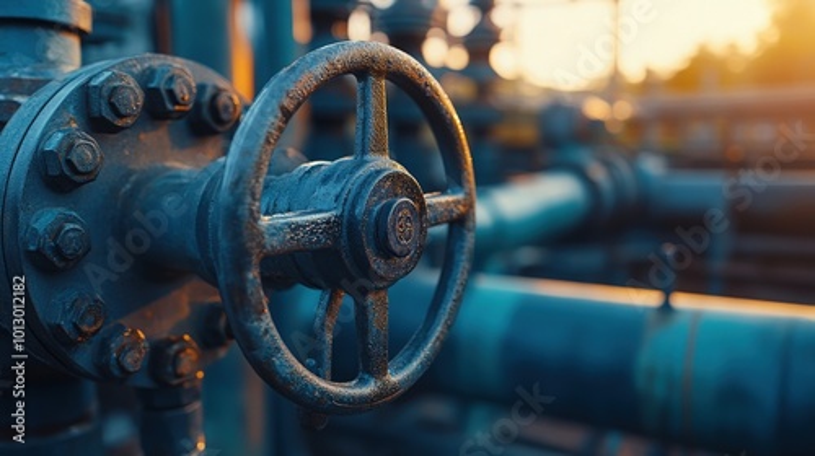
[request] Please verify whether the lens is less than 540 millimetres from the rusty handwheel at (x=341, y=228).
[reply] no
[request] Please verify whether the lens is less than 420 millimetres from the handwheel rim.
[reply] no
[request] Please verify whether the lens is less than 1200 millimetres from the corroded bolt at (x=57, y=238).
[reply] yes
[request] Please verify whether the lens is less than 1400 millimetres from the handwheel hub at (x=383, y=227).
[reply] yes
